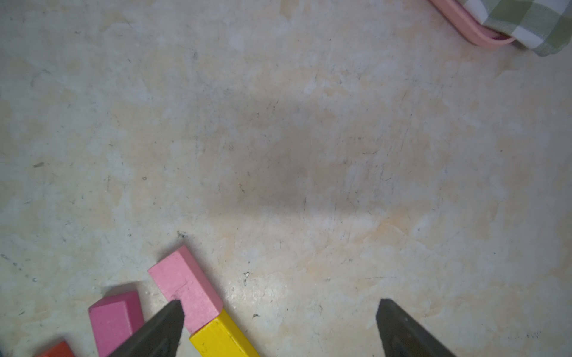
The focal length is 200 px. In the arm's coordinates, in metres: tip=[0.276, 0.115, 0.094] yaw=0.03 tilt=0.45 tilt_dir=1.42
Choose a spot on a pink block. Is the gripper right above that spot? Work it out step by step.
Pink block: pixel (186, 287)
Spot straight below the gripper: (275, 245)
Error right in the image ≈ -0.071 m
Error up in the image ≈ -0.025 m
Image right, in the arm's axes = (cos(yaw), sin(yaw)) = (cos(0.03), sin(0.03)) = (1.000, 0.030)
Image up, in the arm's axes = (-sin(yaw), cos(yaw)) = (-0.030, 1.000)
Move = error right * image right + error up * image up = -0.071 * (1.000, 0.030) + (-0.025) * (-0.030, 1.000) = (-0.070, -0.027) m
Goal = tip + move = (0.276, 0.115) + (-0.070, -0.027) = (0.206, 0.088) m
Length of the move = sqrt((-0.070)^2 + (-0.027)^2) = 0.075 m
Lined up (within 0.02 m)? 0.075 >= 0.02, so no
